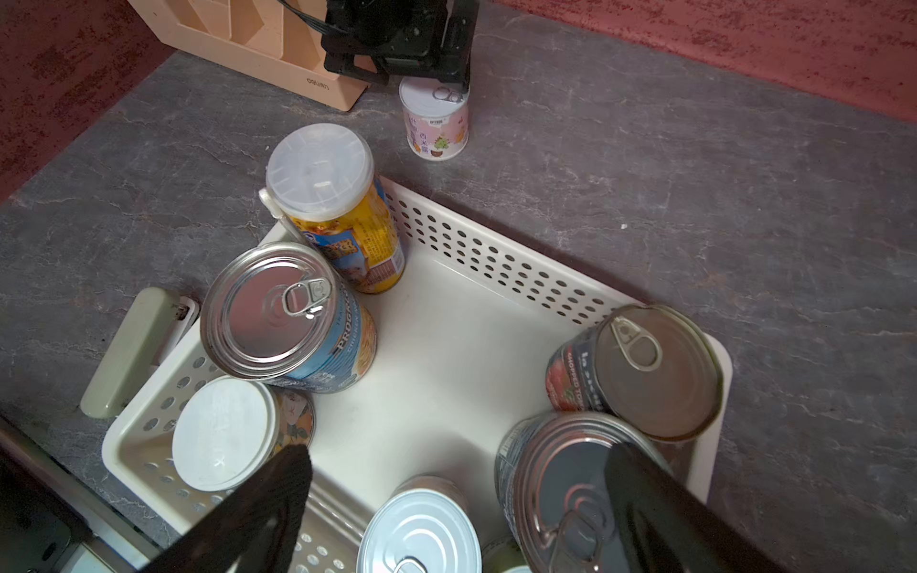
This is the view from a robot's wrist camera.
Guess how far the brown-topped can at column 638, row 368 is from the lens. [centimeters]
The brown-topped can at column 638, row 368 is at a depth of 18.8 cm.

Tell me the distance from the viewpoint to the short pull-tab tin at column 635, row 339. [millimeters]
In this image, the depth of the short pull-tab tin at column 635, row 339 is roughly 193 mm.

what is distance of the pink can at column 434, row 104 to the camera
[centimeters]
The range from the camera to the pink can at column 434, row 104 is 33.6 cm.

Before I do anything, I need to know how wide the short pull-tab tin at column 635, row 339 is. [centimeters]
For the short pull-tab tin at column 635, row 339, the width is 2.2 cm.

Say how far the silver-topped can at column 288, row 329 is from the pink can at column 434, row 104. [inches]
The direct distance between the silver-topped can at column 288, row 329 and the pink can at column 434, row 104 works out to 10.1 in.

